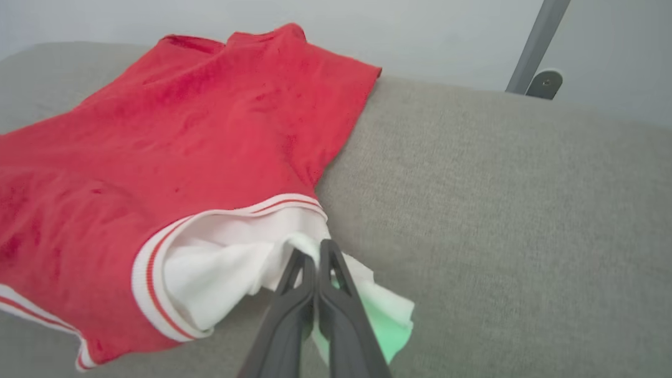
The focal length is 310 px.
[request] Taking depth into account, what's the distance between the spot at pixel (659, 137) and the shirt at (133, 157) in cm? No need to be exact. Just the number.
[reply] 50
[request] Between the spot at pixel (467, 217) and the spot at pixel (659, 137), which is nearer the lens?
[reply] spot at pixel (467, 217)
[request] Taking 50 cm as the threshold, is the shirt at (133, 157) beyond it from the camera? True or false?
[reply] False
